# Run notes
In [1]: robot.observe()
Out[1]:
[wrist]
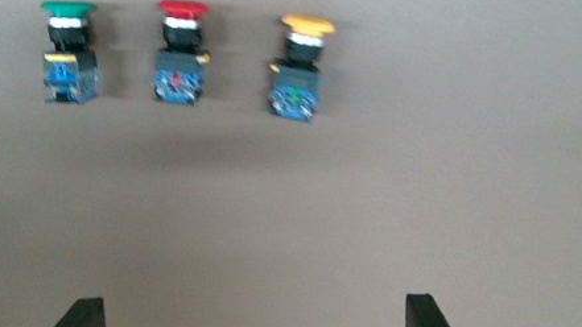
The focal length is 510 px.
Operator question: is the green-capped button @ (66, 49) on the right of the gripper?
No.
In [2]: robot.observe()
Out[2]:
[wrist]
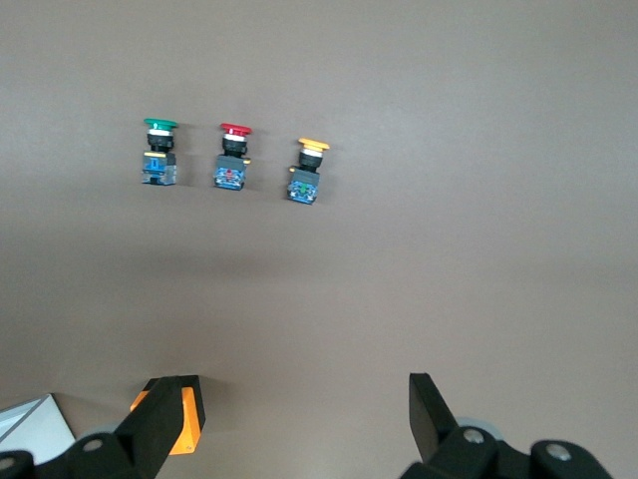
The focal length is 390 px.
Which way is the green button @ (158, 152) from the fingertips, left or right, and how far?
Left by 7.1 inches.
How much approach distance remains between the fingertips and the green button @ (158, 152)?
12.3 inches.
